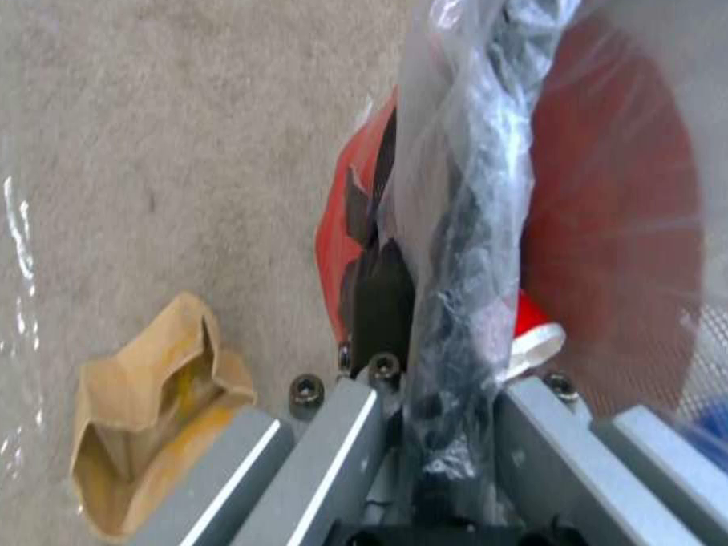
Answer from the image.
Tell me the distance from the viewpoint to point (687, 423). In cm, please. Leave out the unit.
18.3

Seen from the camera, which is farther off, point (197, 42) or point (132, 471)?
point (197, 42)

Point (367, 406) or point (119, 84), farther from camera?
point (119, 84)

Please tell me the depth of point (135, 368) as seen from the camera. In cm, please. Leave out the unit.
36.1

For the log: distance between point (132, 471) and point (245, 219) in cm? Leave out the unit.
20.9

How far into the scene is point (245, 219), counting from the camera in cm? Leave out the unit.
42.0

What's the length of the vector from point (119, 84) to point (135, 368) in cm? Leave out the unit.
21.1

